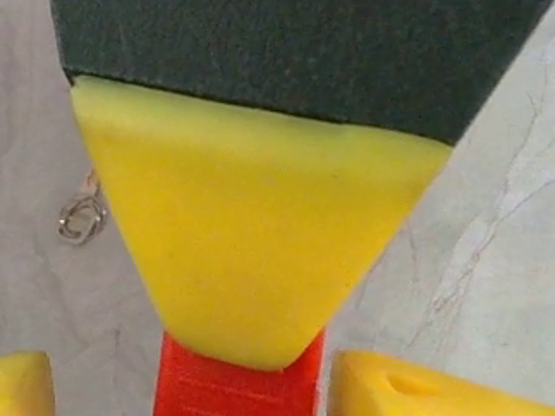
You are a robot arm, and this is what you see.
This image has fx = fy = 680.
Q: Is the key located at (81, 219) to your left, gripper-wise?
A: yes
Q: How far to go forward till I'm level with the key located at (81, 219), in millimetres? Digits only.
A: 211
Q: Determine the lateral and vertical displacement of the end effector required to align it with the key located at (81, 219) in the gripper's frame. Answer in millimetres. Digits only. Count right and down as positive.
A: -51, 110
